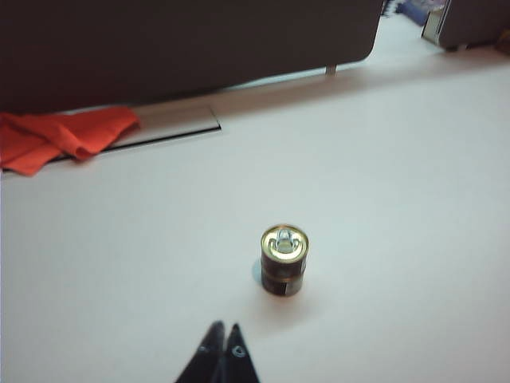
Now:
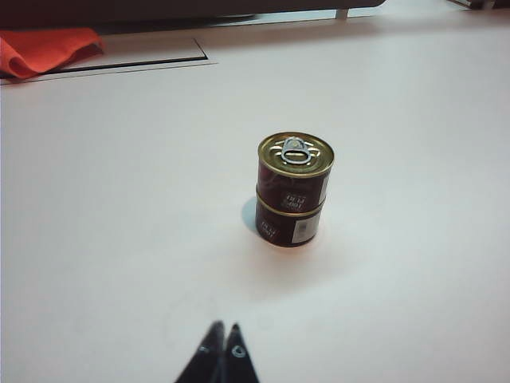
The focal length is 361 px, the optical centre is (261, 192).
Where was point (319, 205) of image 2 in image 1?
[301, 273]
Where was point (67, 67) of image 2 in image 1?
[115, 144]
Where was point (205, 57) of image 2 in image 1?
[219, 127]
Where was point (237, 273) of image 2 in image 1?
[250, 317]
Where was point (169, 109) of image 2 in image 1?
[196, 182]
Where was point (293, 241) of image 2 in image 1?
[285, 293]
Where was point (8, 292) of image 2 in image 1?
[111, 335]
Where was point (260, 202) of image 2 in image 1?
[263, 269]
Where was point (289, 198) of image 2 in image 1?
[281, 271]
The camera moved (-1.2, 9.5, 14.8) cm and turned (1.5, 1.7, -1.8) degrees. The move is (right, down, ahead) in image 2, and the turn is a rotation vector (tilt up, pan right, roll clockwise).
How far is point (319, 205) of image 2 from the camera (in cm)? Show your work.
Match in image 1: (301, 273)
Lens distortion: small
Without the rotation = (301, 273) rotated by (-1.5, -1.7, 1.8) degrees = (288, 284)
Disparity in y = 284 - 205 = 79 px
Pixels from centre = 284 - 192 = 92 px
Depth = (focal length · move down - pixels from centre · move ahead) / disparity = (361 · 9.5 - 92 · 14.8) / 79 = (3429.5 - 1361.6) / 79 = 2067.9 / 79 = 26.2 cm
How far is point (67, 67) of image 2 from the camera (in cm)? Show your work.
Match in image 1: (115, 144)
Lens distortion: small
Without the rotation = (115, 144) rotated by (-1.5, -1.7, 1.8) degrees = (104, 148)
Disparity in y = 148 - 67 = 81 px
Pixels from centre = 148 - 192 = -44 px
Depth = (focal length · move down - pixels from centre · move ahead) / disparity = (361 · 9.5 - (-44) · 14.8) / 81 = (3429.5 - (-651.2)) / 81 = 4080.7 / 81 = 50.4 cm
